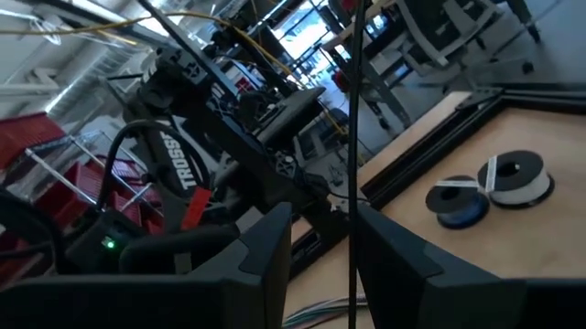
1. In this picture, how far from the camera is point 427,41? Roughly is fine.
1.9m
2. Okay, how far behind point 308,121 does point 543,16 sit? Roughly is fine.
1.4m
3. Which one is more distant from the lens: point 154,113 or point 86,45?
Point 86,45
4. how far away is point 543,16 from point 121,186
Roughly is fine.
3.5m
